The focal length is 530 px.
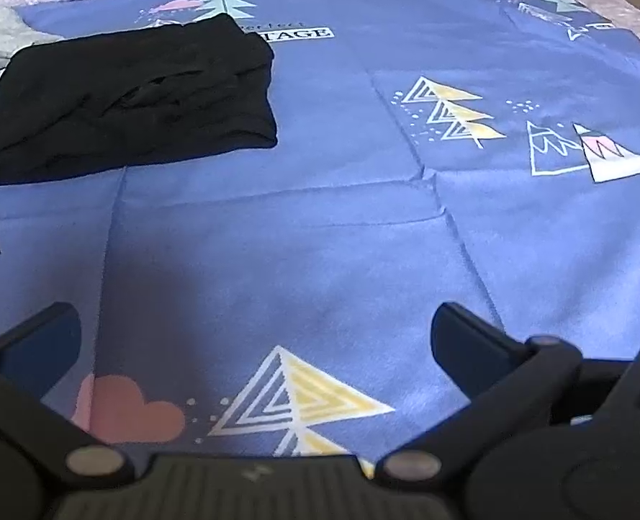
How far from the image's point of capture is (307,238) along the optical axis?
0.392m

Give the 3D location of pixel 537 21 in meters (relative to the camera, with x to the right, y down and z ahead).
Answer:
(0.333, -0.336, 0.698)

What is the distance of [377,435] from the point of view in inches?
10.88

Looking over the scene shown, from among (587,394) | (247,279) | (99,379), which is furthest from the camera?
(247,279)

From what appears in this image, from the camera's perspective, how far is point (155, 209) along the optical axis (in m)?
0.414

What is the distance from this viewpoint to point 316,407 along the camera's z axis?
29.0 centimetres

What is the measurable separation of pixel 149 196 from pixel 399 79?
0.319 m

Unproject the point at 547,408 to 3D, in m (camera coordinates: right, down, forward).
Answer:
(0.036, 0.024, 0.078)

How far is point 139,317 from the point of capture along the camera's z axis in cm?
33.4

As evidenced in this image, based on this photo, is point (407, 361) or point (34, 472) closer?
point (34, 472)

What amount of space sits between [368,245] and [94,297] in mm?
195

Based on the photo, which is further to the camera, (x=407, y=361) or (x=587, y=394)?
(x=407, y=361)

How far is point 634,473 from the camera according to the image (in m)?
0.056

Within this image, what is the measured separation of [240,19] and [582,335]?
2.087ft

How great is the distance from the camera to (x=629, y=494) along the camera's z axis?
2.07 inches

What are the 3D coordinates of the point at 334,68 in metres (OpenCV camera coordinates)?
(0.020, -0.223, 0.604)

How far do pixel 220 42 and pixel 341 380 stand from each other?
1.114 feet

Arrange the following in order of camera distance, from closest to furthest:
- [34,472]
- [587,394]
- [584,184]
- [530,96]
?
[34,472], [587,394], [584,184], [530,96]

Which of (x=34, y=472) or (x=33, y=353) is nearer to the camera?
(x=34, y=472)

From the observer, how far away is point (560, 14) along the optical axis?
75.8 centimetres

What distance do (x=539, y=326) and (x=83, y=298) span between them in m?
0.304

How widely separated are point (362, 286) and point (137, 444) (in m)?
0.174

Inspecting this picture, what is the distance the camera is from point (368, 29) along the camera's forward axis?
691mm
